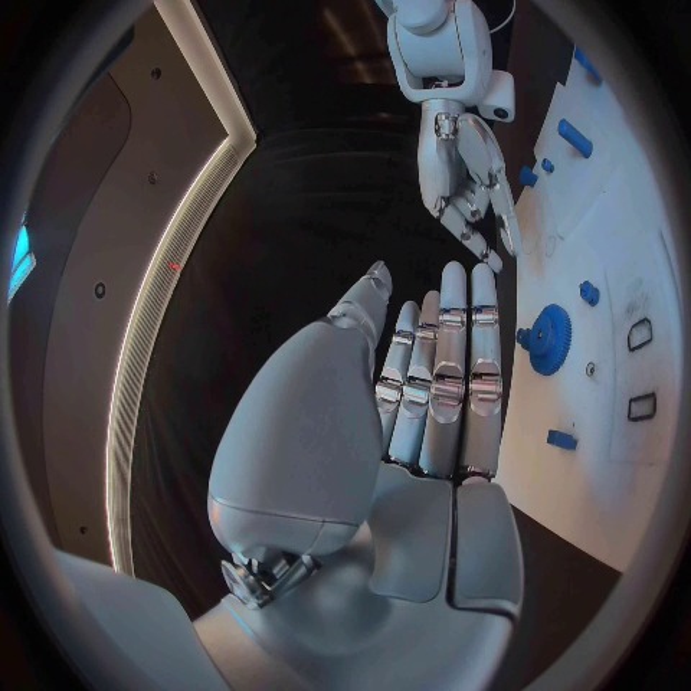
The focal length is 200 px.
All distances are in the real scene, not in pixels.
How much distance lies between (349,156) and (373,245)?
0.549m

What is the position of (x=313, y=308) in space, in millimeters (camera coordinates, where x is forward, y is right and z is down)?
(657, -122, -102)

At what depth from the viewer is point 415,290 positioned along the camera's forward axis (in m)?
0.587

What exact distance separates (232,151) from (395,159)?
1.313 m

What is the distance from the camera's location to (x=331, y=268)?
68.1 centimetres

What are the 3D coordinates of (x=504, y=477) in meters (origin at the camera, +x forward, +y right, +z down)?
(0.171, 0.186, 0.125)

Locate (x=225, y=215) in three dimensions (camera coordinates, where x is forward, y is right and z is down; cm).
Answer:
(101.7, -80.1, -68.1)

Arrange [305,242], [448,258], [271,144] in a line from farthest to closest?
[271,144] → [305,242] → [448,258]

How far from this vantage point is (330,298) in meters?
0.651

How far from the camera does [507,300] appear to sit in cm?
25.0

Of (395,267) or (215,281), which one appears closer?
(395,267)

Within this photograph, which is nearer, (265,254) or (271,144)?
(265,254)

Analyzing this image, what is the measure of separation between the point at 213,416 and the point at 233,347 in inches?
9.39

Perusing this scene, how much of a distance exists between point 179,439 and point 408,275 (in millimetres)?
1113

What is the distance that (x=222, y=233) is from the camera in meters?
0.957

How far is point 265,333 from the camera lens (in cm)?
68.4

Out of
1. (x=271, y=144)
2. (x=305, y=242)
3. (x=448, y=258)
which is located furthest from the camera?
(x=271, y=144)

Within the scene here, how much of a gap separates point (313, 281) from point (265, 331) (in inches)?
8.99

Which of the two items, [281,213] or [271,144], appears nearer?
[281,213]

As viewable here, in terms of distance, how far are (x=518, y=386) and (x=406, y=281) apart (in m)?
0.459

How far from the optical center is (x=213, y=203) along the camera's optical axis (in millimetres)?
1094

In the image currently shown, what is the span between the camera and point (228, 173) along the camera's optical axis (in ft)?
3.714

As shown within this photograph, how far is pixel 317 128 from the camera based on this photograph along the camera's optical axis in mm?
1037
